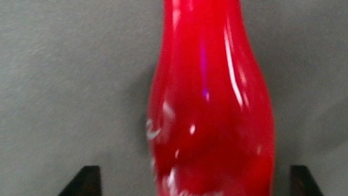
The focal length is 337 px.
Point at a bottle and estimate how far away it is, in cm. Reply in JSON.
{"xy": [209, 110], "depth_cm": 12.6}
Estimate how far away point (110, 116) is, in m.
0.157
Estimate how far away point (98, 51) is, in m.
0.148
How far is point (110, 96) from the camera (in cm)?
15.4
